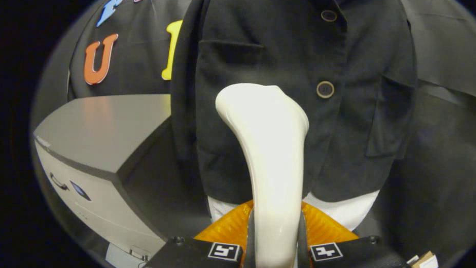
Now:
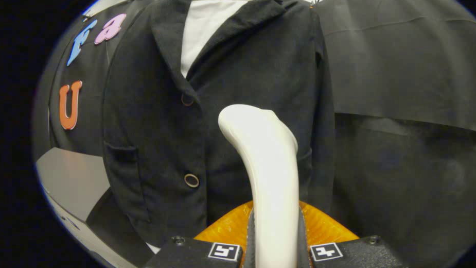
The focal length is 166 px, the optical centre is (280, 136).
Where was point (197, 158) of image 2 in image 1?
[339, 68]
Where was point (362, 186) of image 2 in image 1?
[415, 146]
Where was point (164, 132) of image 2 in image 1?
[306, 38]
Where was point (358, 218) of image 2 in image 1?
[406, 179]
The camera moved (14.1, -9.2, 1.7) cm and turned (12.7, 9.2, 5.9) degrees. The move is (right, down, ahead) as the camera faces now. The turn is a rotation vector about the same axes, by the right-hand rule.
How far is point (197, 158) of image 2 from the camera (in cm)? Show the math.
Match in image 1: (339, 68)
Lens distortion: too large to triangulate
Estimated depth: about 19.1 cm
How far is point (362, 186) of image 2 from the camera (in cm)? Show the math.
Match in image 1: (415, 146)
Lens distortion: too large to triangulate
Estimated depth: about 47.6 cm
